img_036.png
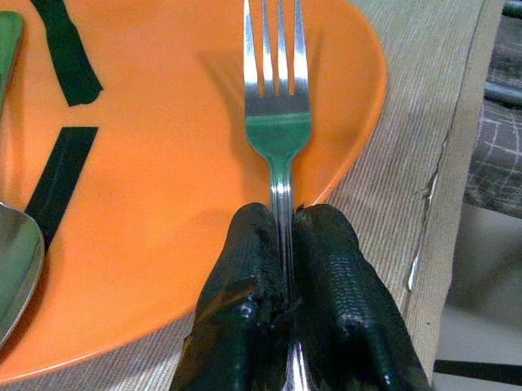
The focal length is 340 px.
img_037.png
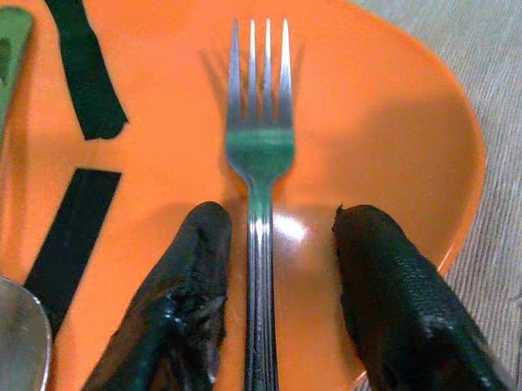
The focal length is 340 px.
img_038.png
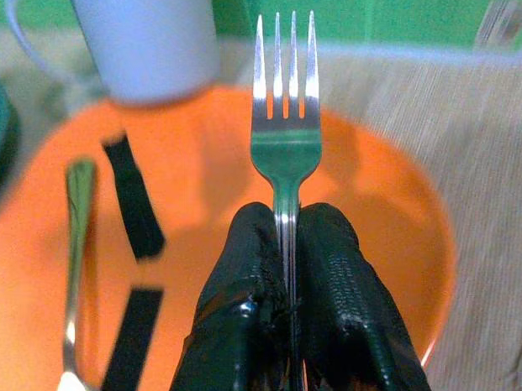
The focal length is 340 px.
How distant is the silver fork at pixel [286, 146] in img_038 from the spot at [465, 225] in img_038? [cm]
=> 8.8 centimetres
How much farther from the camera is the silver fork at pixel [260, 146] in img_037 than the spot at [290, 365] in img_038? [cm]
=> 4.7 centimetres
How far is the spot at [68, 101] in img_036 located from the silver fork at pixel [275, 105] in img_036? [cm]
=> 9.8 centimetres
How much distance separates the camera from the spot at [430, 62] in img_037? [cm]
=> 13.8 centimetres
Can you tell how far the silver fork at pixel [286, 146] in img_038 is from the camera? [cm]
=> 11.4 centimetres
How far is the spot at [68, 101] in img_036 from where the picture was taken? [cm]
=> 15.2 centimetres
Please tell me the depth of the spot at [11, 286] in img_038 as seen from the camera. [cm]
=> 16.1 centimetres
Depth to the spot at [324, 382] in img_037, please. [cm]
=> 8.0 centimetres
